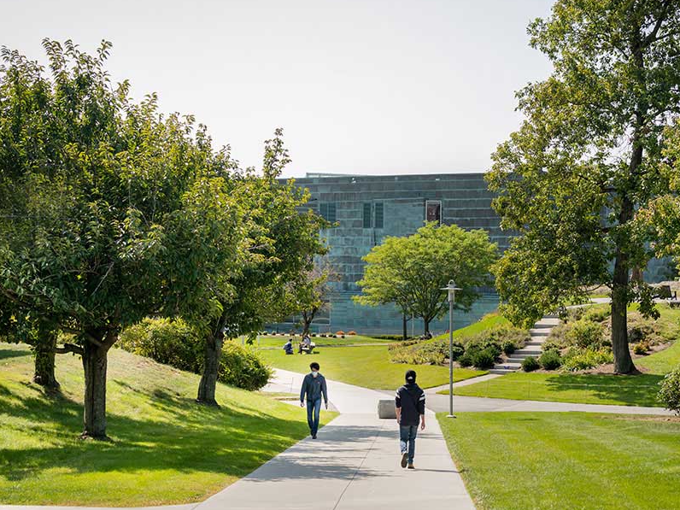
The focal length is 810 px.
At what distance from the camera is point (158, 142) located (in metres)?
18.0

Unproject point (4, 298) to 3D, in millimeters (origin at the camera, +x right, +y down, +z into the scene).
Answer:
(-7183, 936, 17637)

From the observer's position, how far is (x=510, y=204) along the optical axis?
120 ft

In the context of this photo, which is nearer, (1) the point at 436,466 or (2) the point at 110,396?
(1) the point at 436,466

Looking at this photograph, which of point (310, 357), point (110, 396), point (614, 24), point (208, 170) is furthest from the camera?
point (310, 357)

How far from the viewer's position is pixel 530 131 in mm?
36152

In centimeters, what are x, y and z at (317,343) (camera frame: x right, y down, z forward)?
(-206, 813, 7424)

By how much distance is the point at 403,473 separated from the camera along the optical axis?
46.6 feet

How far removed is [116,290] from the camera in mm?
15908

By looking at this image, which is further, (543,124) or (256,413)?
(543,124)

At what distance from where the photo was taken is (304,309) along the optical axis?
102 ft

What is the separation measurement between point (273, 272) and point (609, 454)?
42.0 feet

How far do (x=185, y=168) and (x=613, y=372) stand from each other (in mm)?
25339

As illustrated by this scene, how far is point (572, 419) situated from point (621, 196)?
13.2 meters

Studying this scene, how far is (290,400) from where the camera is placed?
115 feet

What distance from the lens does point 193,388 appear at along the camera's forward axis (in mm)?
29015

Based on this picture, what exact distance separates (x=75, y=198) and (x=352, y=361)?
39.5 meters

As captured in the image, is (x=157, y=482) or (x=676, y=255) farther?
(x=676, y=255)

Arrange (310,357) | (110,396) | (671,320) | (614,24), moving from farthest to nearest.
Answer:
(310,357) → (671,320) → (614,24) → (110,396)

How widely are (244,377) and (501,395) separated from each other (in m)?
11.1

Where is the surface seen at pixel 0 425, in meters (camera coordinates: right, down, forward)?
(-7.29, 3.66, 17.67)

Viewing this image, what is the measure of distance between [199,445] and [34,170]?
677 cm

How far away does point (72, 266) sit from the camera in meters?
15.3
